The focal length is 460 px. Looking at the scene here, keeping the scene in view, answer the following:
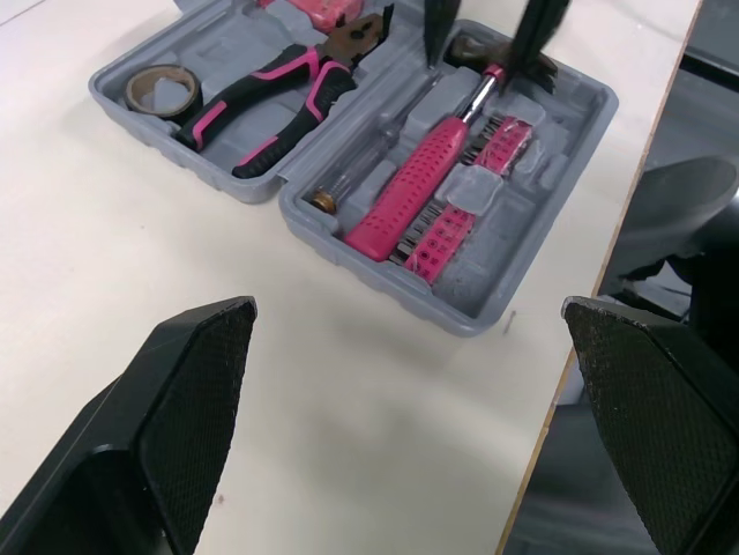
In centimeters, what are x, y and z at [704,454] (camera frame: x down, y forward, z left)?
(2.5, 6.2, -4.5)

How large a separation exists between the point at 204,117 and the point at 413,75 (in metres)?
0.124

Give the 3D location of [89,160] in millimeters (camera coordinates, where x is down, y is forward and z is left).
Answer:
(-59, 231, 149)

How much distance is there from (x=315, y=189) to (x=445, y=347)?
0.100m

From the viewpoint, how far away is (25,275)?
199mm

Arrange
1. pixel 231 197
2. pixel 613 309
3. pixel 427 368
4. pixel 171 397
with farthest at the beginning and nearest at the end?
1. pixel 231 197
2. pixel 427 368
3. pixel 613 309
4. pixel 171 397

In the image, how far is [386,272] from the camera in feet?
0.672

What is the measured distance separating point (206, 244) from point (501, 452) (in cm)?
16.2

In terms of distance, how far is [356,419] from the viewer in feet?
0.609

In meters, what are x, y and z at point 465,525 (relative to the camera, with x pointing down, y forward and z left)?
(0.096, 0.173, -0.034)

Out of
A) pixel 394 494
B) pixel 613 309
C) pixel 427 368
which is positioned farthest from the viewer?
pixel 427 368

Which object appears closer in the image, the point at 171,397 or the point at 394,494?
the point at 171,397

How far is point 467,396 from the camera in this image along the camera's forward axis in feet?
0.643

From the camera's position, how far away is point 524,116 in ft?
0.880

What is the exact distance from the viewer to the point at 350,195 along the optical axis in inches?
9.24

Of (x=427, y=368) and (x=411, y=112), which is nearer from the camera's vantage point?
(x=427, y=368)

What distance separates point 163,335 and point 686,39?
44.3 cm

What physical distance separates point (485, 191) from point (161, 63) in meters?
0.200

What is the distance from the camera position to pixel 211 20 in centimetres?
28.0

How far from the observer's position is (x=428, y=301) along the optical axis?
0.656 feet

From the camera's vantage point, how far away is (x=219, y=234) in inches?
8.62

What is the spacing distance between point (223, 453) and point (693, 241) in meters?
0.411

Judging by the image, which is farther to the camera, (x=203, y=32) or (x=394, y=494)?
(x=203, y=32)
